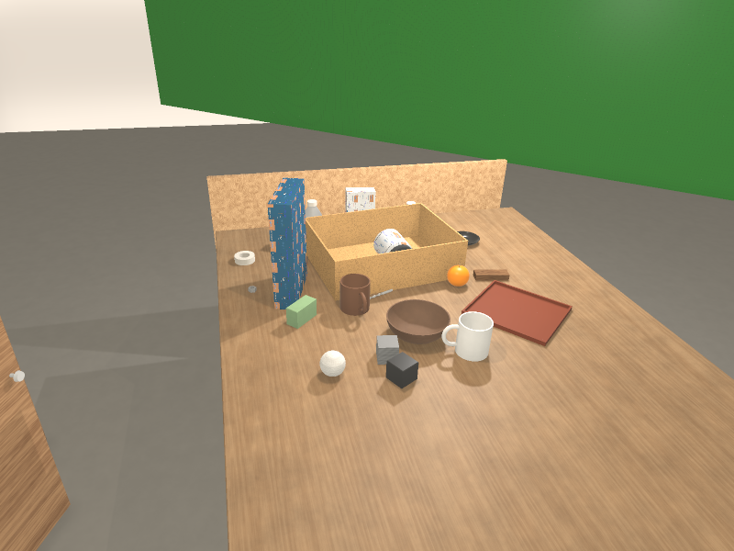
Question: how far away is the spot at (355,198) from the tray near (520,311)
Round it. Answer in a sentence.
Answer: The real-world distance between the tray near (520,311) and the spot at (355,198) is approximately 64 cm.

Question: Tell me if the block near (402,370) is beyond 170 cm from the camera.
Answer: nope

Question: Check: the box near (288,241) nearer than 200 cm to camera?
Answer: yep

Question: What is the direct line distance between the box near (288,241) and the mug near (470,339)? Round it. Reply in plain English.
Answer: Straight-line distance, the box near (288,241) to the mug near (470,339): 49 cm.

Question: What's the depth of the mug near (470,339) in this frame? Round it. Answer in a sentence.
Answer: From the lens, the mug near (470,339) is about 121 cm away.

